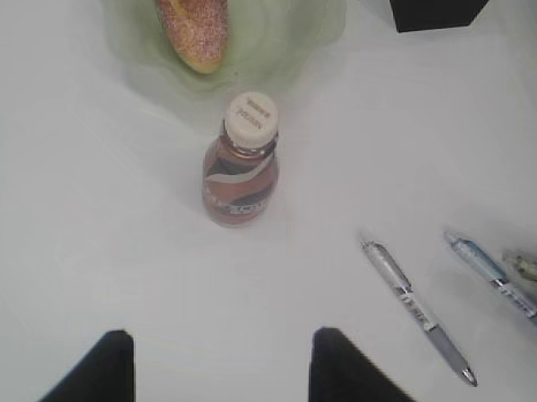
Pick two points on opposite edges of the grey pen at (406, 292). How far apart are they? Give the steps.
Physical size ≈ 14.3 cm
Endpoints: (365, 237), (475, 384)
Apparent size = √((475 − 365)² + (384 − 237)²) = 184 px
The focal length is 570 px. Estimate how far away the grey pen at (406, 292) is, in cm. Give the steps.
Depth = focal length × physical size / apparent size = 570 × 14.3 / 184 = 44.3 cm
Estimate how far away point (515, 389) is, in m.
0.457
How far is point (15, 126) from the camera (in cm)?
50.2
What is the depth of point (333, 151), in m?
0.504
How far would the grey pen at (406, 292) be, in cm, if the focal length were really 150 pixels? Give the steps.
Depth = focal length × physical size / apparent size = 150 × 14.3 / 184 = 11.7 cm
